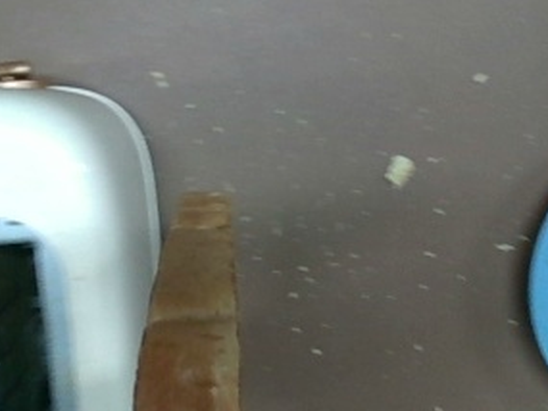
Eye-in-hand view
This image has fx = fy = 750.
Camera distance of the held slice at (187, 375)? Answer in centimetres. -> The depth is 12.2 centimetres.
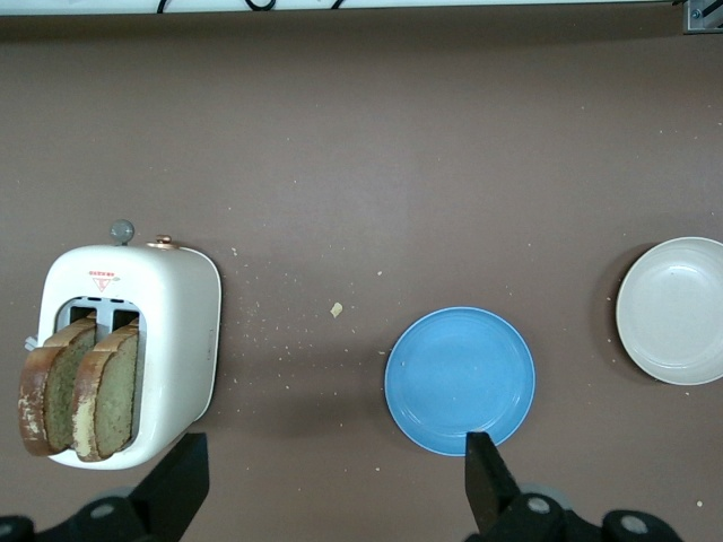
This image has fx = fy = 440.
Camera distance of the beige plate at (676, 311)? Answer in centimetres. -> The depth is 59.0 centimetres.
